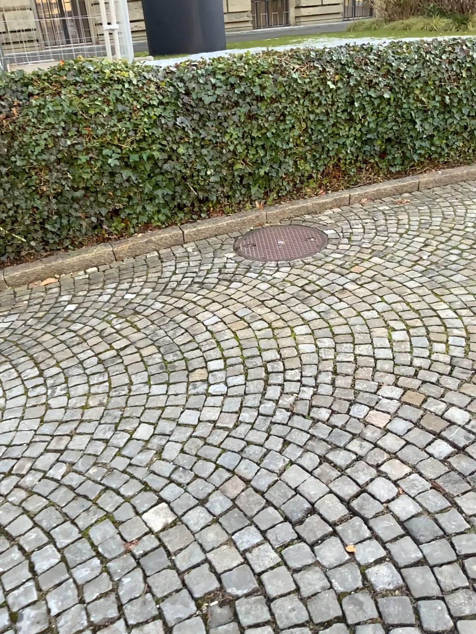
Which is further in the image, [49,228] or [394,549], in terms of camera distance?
[49,228]

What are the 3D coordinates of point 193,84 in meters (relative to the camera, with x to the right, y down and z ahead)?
(-0.35, -1.83, 4.25)

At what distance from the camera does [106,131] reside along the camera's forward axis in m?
4.07

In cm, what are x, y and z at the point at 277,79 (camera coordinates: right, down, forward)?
(34, -195, 445)

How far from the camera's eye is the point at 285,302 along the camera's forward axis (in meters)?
3.32

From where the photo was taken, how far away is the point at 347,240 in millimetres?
4066

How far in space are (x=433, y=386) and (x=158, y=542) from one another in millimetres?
1410

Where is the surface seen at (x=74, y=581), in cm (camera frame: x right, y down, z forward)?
(-55, 92, 177)

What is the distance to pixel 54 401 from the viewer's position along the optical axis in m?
2.70

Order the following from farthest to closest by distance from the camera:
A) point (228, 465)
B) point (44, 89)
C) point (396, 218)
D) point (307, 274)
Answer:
point (396, 218) > point (44, 89) > point (307, 274) > point (228, 465)

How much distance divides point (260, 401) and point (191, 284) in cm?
140

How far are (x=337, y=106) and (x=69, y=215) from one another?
2514 millimetres

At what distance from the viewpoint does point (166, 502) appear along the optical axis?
80.2 inches

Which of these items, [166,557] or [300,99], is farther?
[300,99]

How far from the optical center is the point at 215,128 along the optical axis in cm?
435

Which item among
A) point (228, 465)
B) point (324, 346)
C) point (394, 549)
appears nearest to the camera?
point (394, 549)

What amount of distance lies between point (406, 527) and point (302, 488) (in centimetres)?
40

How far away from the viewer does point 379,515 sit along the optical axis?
6.14ft

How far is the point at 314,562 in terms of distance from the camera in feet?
5.70

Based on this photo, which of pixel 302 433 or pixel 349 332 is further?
pixel 349 332

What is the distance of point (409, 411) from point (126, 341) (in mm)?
1653

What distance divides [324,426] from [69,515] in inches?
43.5

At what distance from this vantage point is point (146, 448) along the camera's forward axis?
232 cm
